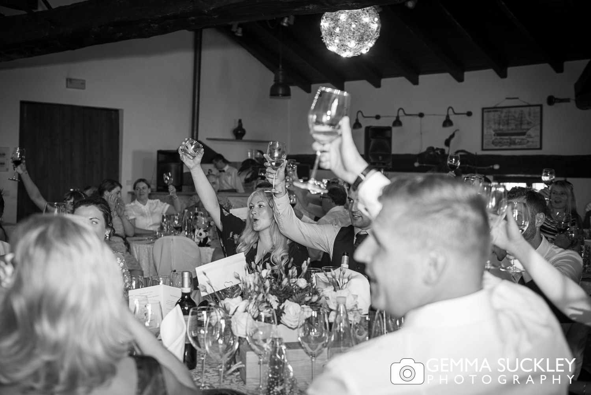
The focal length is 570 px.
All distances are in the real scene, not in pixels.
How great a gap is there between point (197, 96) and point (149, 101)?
3.20ft

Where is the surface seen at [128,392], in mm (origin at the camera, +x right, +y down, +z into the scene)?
(-339, 393, 1153)

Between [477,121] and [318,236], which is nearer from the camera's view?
[318,236]

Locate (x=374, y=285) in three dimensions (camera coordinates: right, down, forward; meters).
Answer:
(0.17, 0.19, 1.20)

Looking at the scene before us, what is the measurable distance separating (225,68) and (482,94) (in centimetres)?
504

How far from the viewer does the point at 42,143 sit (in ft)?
30.9

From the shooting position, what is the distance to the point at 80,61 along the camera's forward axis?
9.48 metres

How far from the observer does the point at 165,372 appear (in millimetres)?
1225

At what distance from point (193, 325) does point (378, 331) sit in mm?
576

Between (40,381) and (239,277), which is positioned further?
(239,277)

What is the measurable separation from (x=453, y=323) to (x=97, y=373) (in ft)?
2.26

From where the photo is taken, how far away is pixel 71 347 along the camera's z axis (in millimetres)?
1074

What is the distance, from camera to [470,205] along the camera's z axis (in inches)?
44.5

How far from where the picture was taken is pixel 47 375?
3.53 ft

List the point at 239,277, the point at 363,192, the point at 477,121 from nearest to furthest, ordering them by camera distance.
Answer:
the point at 363,192 < the point at 239,277 < the point at 477,121

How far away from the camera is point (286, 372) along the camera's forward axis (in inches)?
63.3

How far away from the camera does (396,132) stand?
11477 millimetres

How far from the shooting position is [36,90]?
904cm

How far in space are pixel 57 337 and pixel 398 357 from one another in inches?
25.1

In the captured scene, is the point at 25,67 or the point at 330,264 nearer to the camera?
the point at 330,264

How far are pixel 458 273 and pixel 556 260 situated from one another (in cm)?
169

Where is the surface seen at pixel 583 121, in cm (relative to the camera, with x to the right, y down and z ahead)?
(476, -126, 942)

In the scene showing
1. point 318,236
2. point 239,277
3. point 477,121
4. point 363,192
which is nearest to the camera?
point 363,192
